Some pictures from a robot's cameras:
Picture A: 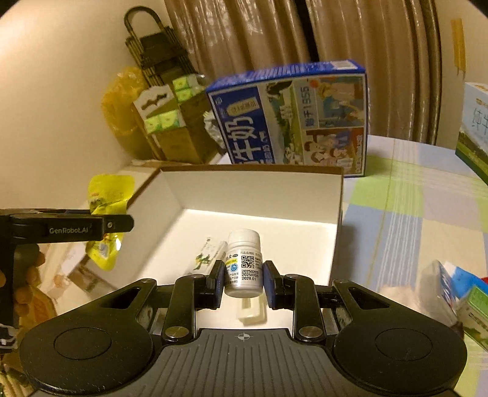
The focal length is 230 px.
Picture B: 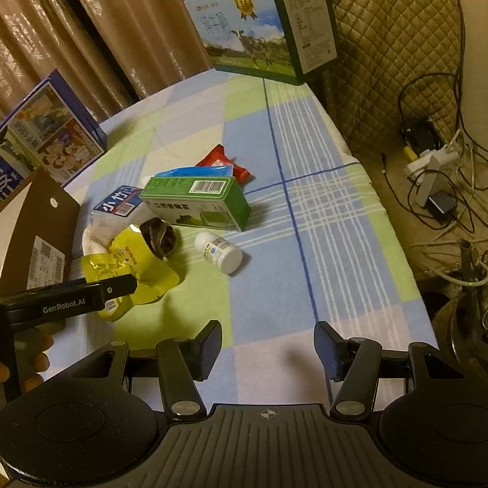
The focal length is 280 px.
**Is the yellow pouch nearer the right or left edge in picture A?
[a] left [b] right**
[a] left

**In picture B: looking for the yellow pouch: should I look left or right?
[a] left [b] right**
[a] left

